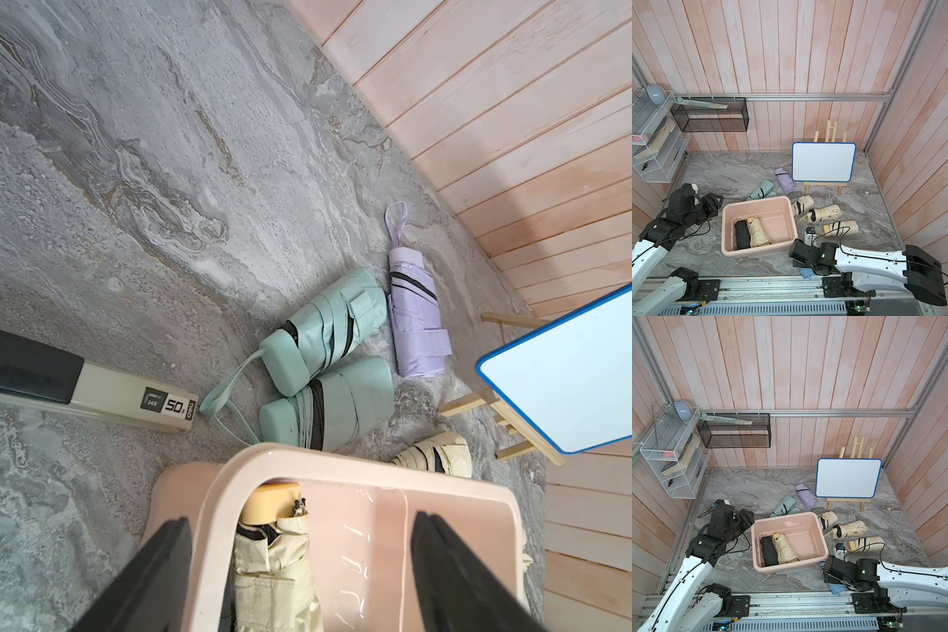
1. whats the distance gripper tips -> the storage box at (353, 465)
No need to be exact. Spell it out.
Ten centimetres
